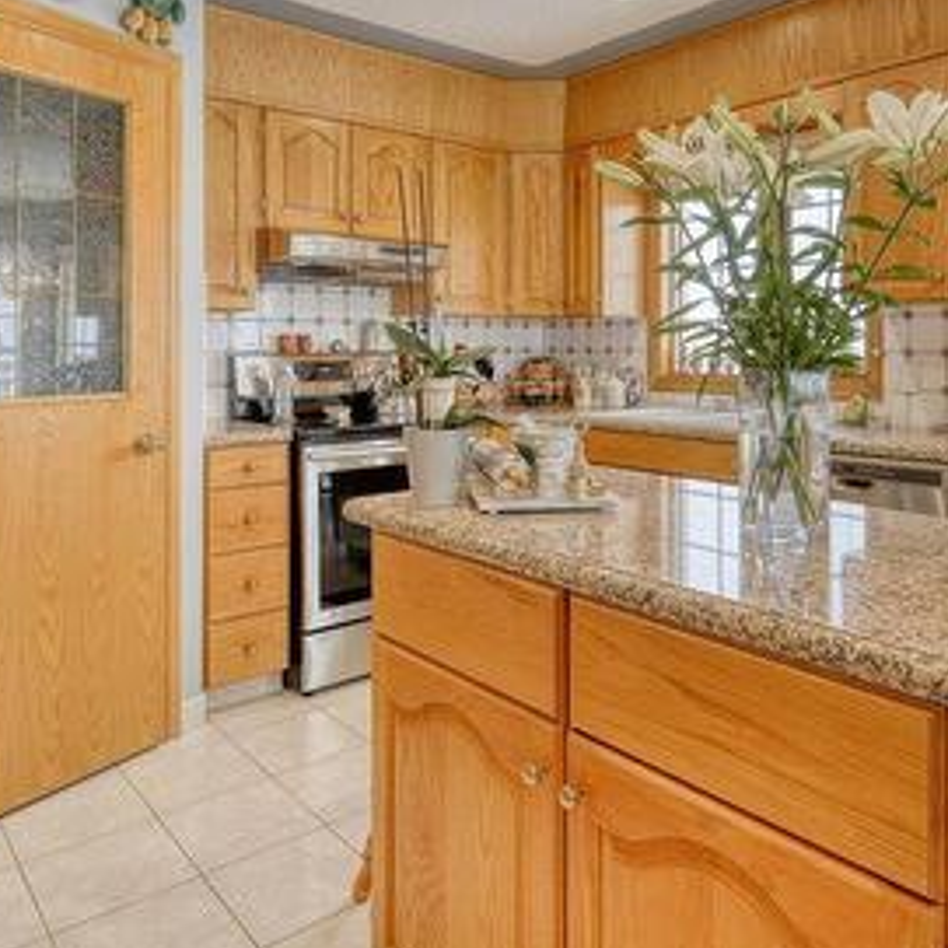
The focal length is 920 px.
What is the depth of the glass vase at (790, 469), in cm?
134.3
